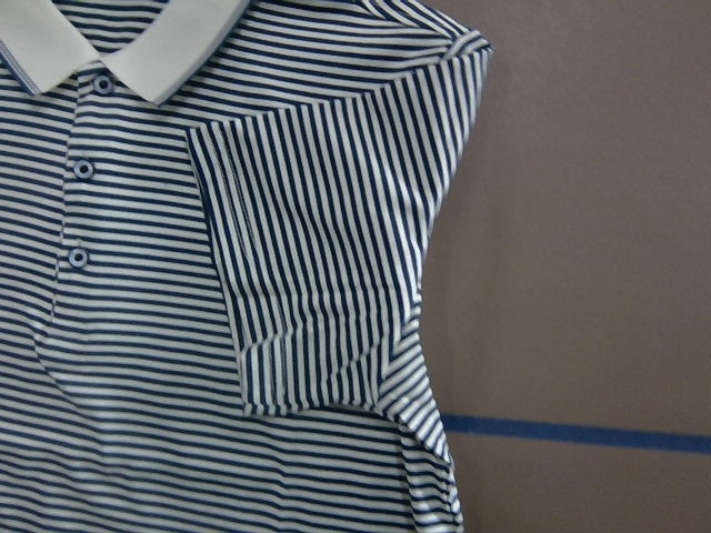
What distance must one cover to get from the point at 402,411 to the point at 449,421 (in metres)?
0.033

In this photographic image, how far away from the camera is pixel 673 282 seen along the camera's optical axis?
27.5 centimetres

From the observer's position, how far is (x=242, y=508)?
10.96 inches

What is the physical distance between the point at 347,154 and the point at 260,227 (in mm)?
61

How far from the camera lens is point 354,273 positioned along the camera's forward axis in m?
0.274

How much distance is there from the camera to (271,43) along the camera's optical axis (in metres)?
0.286

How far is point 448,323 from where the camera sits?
280 millimetres

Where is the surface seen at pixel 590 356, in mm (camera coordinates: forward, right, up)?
(276, 125, -50)

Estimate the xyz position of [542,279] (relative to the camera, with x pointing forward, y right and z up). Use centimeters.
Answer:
(27.8, 10.1, -0.8)

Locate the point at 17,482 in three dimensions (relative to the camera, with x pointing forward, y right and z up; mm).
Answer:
(285, -189, -122)

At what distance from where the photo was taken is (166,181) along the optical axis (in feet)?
0.938

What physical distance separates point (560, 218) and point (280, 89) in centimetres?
16.9

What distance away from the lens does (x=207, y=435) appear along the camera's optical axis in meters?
0.280

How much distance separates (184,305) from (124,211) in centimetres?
6.2

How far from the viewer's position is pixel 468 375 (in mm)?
279

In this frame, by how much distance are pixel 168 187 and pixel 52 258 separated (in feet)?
0.246

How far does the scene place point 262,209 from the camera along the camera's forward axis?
28.3 centimetres

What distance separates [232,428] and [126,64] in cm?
20.9
